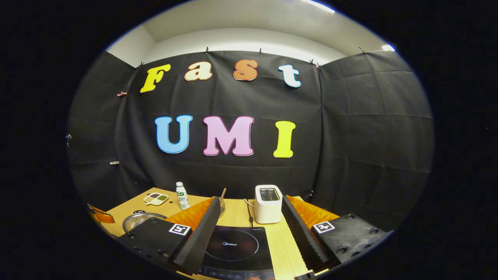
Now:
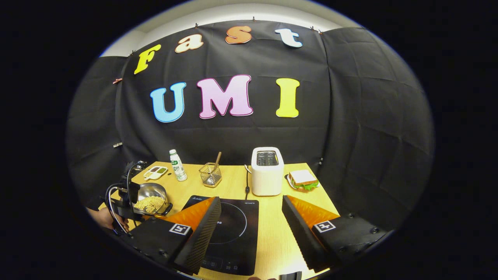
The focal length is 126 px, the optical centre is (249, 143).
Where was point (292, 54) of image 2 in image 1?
[291, 95]
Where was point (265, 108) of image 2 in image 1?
[264, 149]
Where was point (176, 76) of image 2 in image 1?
[183, 106]
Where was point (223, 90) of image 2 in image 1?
[228, 130]
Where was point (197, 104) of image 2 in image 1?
[202, 140]
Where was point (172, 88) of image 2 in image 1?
[178, 119]
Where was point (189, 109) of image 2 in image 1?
[193, 143]
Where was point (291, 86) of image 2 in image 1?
[288, 129]
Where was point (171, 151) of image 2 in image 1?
[178, 184]
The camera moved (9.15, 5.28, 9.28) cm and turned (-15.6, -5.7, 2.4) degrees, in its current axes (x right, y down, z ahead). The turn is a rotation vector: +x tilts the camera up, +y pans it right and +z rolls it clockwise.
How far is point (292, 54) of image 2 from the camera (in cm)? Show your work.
In image 1: (291, 95)
Lens distortion: too large to triangulate
Depth ~ 64.3 cm
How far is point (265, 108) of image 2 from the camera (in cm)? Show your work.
In image 1: (264, 149)
Lens distortion: too large to triangulate
Depth ~ 78.1 cm
